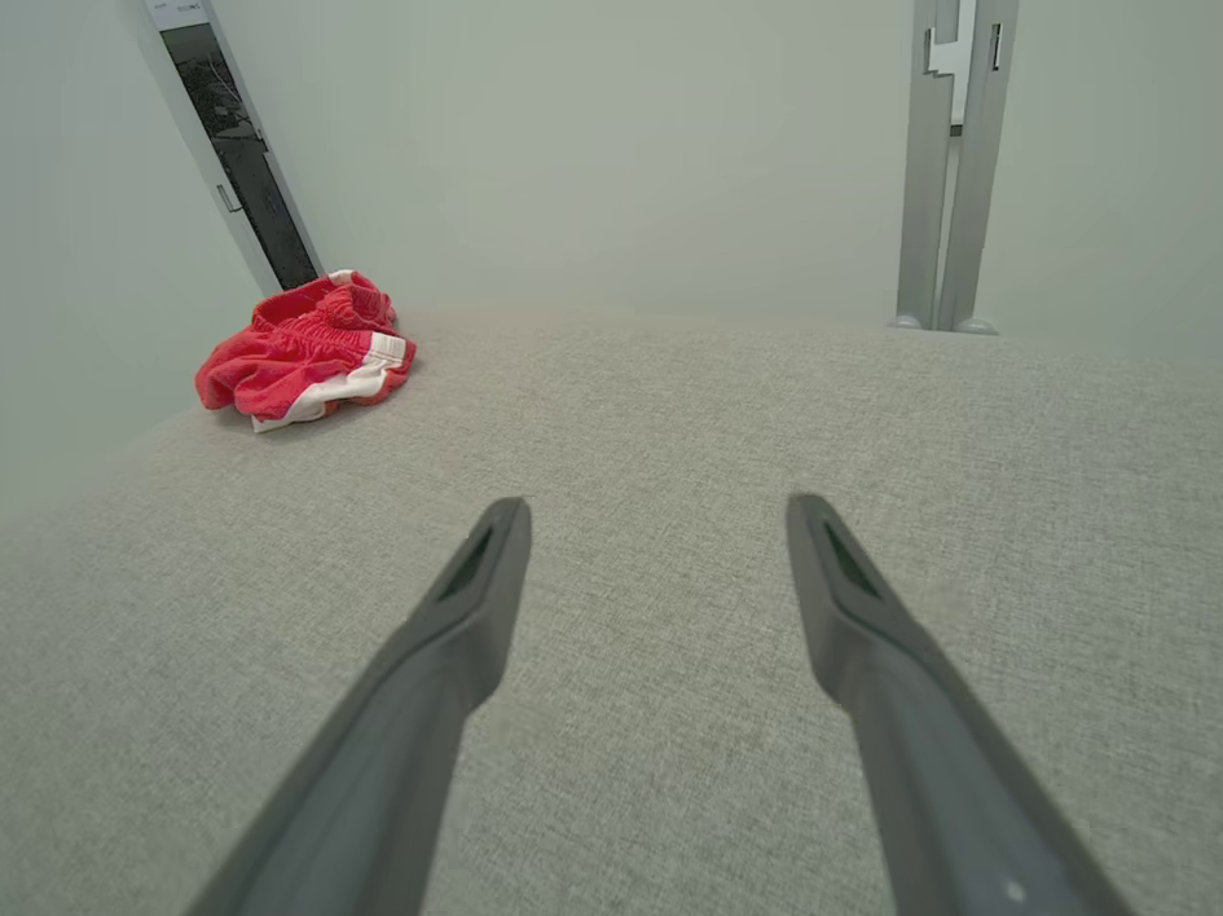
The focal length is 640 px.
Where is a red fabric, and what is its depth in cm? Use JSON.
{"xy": [303, 344], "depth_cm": 40.5}
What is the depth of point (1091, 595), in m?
0.197
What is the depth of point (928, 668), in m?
0.073
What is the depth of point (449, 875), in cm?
17.1
